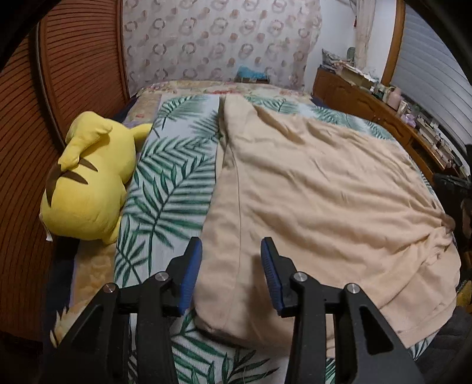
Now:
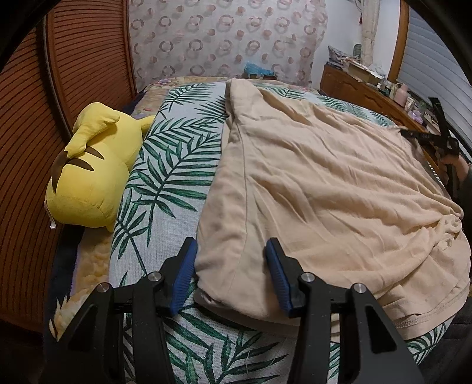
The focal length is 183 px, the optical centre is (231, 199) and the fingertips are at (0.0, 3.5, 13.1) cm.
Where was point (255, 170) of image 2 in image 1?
[249, 201]
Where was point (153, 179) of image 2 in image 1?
[150, 207]
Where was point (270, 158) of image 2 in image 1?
[264, 187]
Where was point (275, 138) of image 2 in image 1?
[269, 165]
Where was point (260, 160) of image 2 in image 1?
[254, 189]
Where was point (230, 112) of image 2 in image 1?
[224, 133]
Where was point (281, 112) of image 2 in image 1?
[275, 130]
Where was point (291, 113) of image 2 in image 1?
[285, 131]
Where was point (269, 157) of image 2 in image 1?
[262, 186]
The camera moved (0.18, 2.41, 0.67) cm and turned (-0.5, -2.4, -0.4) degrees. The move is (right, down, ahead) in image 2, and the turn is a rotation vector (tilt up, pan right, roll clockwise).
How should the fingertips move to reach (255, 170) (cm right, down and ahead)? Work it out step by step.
In image 1: (249, 201)
Lens distortion: small
Without the rotation = (249, 201) rotated by (0.5, 2.4, 0.4) degrees = (257, 200)
Parallax in y = 200 − 170 = 30 px
Pixels from centre = 200 − 199 = 1 px
Depth = (focal length × move down − pixels from centre × move ahead) ÷ parallax = (183 × 2.41 − 1 × 0.67) ÷ 30 = (441.03 − 0.67) ÷ 30 = 440.36 ÷ 30 = 14.7 cm
Right of the camera = (x − centre x) × depth ÷ focal length = (255 − 231) × 14.7 ÷ 183 = 1.9 cm
Down from the camera = (y − centre y) × depth ÷ focal length = (170 − 199) × 14.7 ÷ 183 = -2.3 cm
From the fingertips = (right, down, depth) − fingertips = (1.9, -2.3, 14.7) − (0.0, 3.5, 13.1) = (1.9, -5.8, 1.6) cm
Would closing now pinch that exact spot? no
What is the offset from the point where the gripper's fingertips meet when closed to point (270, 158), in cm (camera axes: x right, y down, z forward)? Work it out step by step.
In image 1: (264, 187)
Lens distortion: small
Without the rotation = (264, 187) rotated by (0.5, 2.4, 0.4) degrees = (272, 186)
Parallax in y = 186 − 158 = 28 px
Pixels from centre = 186 − 199 = -13 px
Depth = (focal length × move down − pixels from centre × move ahead) ÷ parallax = (183 × 2.41 − (-13) × 0.67) ÷ 28 = (441.03 − (-8.71)) ÷ 28 = 449.74 ÷ 28 = 16.1 cm
Right of the camera ≈ 3.6 cm
Down from the camera ≈ -3.7 cm
From the fingertips = (right, down, depth) − fingertips = (3.6, -3.7, 16.1) − (0.0, 3.5, 13.1) = (3.6, -7.2, 3.0) cm
Would closing now pinch that exact spot? no
